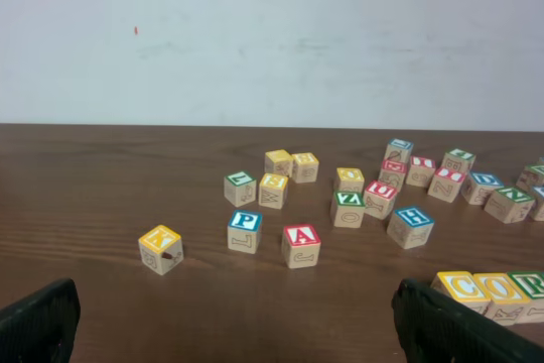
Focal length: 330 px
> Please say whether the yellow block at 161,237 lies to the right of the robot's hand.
Nope.
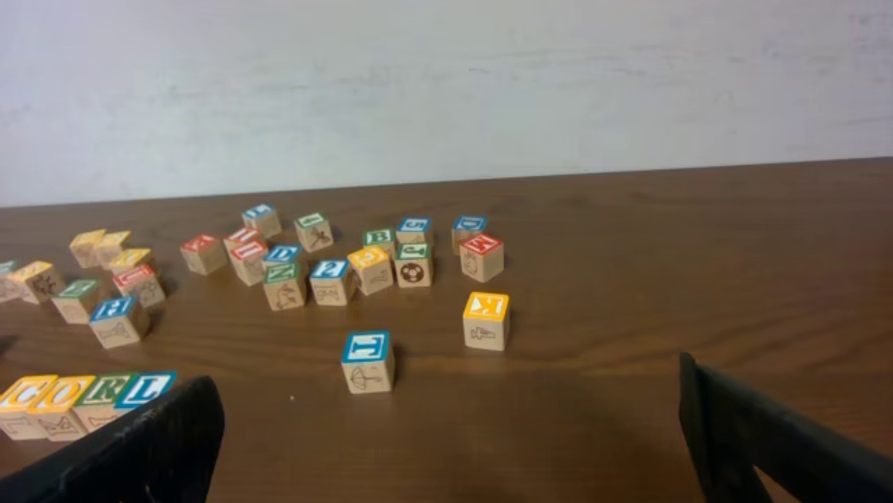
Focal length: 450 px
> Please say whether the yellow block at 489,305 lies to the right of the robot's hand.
Yep.
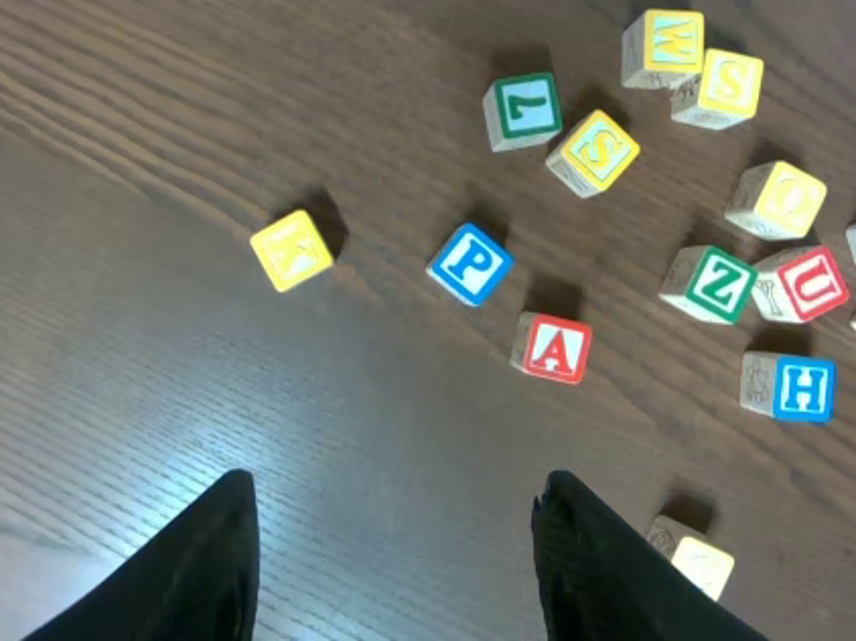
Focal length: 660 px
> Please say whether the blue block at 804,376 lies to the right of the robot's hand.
Yep.
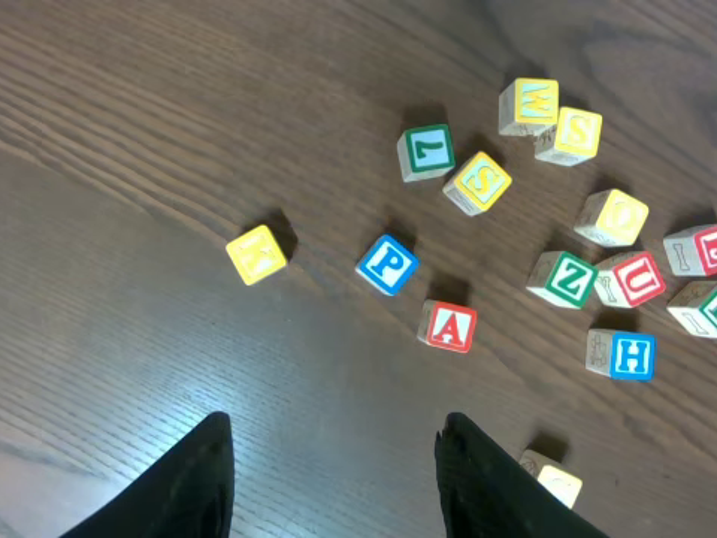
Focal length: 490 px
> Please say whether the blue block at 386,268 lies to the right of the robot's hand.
Yep.
